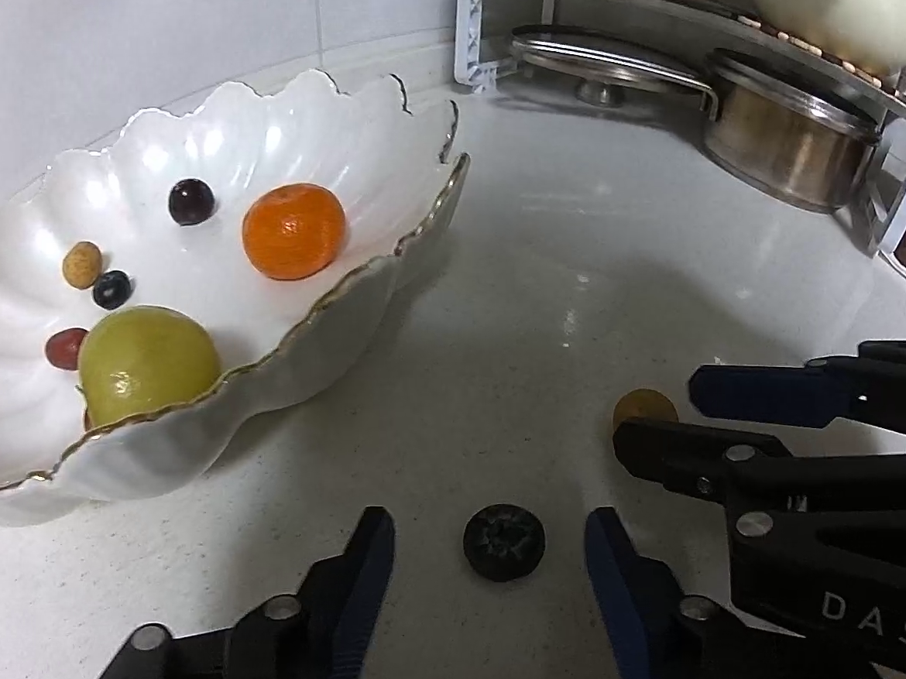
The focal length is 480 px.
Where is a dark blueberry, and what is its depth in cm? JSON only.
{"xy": [504, 539], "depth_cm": 12.4}
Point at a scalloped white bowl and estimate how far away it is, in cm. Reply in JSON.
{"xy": [281, 140], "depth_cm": 23.0}
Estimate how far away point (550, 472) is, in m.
0.151
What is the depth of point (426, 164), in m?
0.170
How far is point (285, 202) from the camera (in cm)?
17.2
